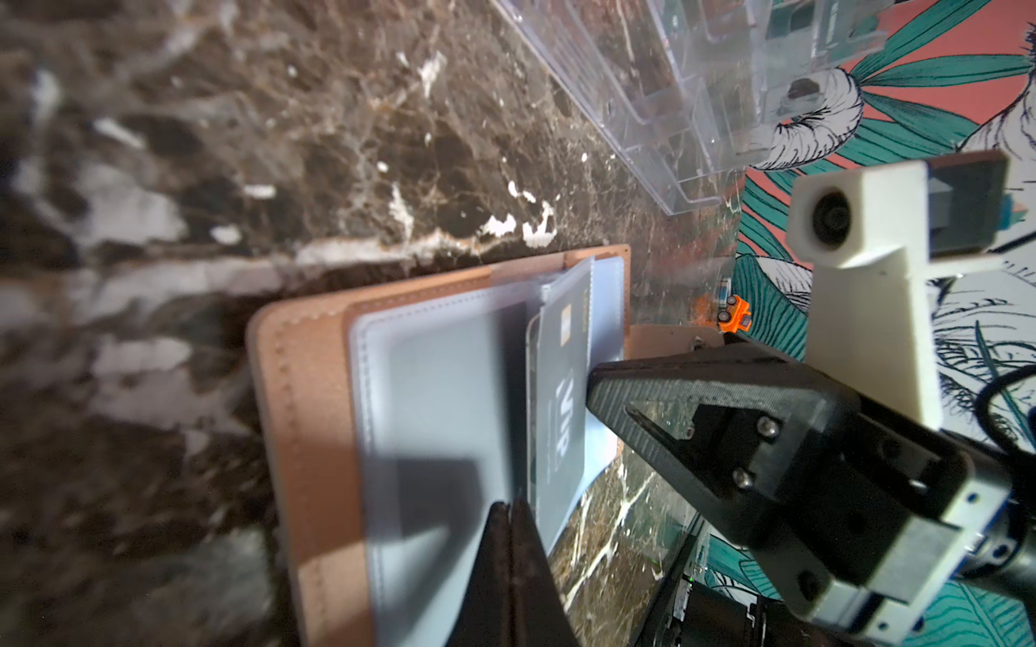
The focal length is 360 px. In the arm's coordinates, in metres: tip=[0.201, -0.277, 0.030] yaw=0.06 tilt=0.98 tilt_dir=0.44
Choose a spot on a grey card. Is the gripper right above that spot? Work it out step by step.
Grey card: pixel (559, 367)
Going straight down, the gripper lands at: (483, 506)
Offset right in the picture: about 0.030 m
Offset up in the picture: about 0.031 m
Picture right, in the arm's axes = (cos(yaw), sin(yaw)) = (cos(0.06), sin(0.06)) = (0.998, 0.060)
Picture up, in the arm's axes = (-sin(yaw), cos(yaw)) = (-0.060, 0.998)
Move = offset right * picture right + offset up * picture up = 0.030 * (0.998, 0.060) + 0.031 * (-0.060, 0.998) = (0.028, 0.033) m
Target = tip + move = (0.201, -0.277) + (0.028, 0.033) = (0.229, -0.244) m
Length of the move = sqrt(0.028^2 + 0.033^2) = 0.043 m
Lined up (within 0.02 m)? 0.043 >= 0.02, so no
